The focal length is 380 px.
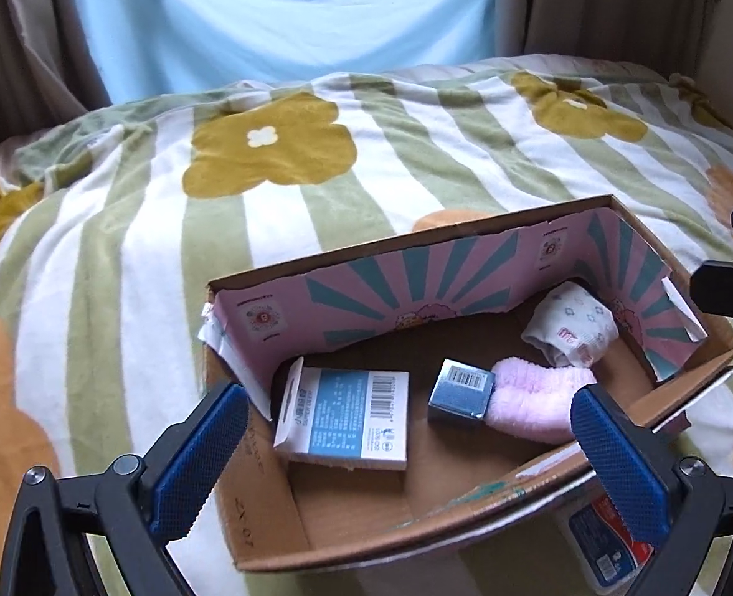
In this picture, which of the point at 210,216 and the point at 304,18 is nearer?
the point at 210,216

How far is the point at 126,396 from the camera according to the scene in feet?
0.867

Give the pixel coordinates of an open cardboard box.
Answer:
[349, 543]

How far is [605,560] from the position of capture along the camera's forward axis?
0.173m

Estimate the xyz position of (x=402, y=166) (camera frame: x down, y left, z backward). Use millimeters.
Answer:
(-165, -43, -462)

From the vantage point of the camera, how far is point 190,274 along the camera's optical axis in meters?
0.332

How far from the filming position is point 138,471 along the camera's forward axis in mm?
70

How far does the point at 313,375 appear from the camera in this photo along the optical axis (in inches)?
10.49

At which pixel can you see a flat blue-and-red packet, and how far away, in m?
(607, 543), 0.180 m

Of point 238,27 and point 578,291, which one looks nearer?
point 578,291

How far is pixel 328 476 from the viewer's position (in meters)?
0.242

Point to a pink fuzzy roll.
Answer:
(535, 403)

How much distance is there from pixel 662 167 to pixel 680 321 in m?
0.403

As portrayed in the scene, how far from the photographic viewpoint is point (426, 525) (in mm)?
138

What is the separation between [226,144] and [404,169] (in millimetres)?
268

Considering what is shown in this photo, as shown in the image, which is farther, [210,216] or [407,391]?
[210,216]

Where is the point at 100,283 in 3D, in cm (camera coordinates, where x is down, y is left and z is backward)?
(-0.9, 26.3, -31.1)

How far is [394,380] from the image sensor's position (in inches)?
10.18

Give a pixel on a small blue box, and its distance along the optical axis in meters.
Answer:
(461,390), 0.245 meters

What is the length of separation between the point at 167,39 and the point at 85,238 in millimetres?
680

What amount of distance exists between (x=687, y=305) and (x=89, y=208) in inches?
24.47

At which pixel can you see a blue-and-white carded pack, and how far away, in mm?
(349, 418), 242 mm
